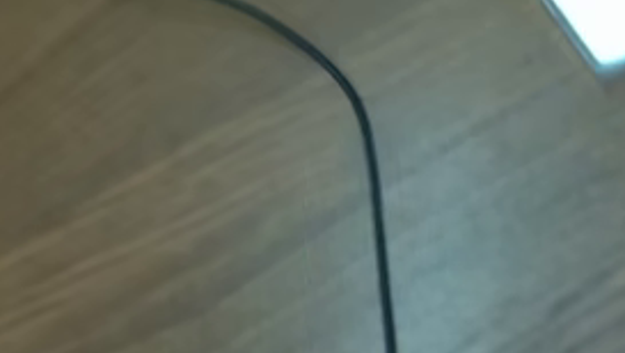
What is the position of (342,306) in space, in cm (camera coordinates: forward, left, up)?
(38.9, -1.5, -6.5)

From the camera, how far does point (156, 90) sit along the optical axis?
1.449ft

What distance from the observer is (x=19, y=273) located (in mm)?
449

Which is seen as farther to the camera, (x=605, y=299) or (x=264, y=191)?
(x=264, y=191)

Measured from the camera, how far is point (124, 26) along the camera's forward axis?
0.456 meters

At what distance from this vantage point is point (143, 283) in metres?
0.424

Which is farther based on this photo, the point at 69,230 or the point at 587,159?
the point at 69,230

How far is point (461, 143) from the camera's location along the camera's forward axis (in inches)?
15.14

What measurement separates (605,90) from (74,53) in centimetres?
31.3

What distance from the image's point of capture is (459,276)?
1.229 ft

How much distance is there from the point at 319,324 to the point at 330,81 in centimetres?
13.0

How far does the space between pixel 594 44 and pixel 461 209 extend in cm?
10.2

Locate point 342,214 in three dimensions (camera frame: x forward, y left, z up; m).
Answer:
(0.397, -0.015, -0.019)

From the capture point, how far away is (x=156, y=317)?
1.372 feet

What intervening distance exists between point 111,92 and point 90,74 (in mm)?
21

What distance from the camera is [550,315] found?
359mm

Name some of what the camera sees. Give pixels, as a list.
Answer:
- cable (376,202)

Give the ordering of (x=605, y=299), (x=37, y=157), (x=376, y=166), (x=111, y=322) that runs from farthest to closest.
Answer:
(x=37, y=157) → (x=111, y=322) → (x=376, y=166) → (x=605, y=299)
